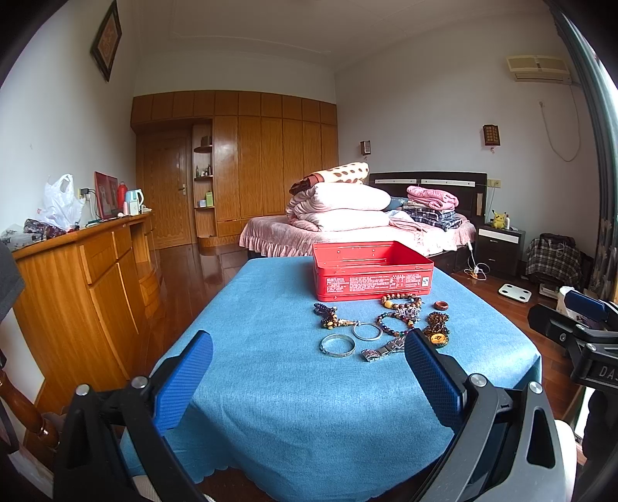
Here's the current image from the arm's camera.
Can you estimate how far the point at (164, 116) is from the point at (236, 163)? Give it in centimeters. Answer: ~144.6 cm
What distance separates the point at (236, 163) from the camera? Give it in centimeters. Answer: ~330.2 cm
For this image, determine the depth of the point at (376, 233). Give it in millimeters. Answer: ~1495 mm
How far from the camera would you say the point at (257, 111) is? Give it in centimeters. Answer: ~319.2 cm
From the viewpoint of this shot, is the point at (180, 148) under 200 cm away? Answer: no
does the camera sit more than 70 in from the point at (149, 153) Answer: yes
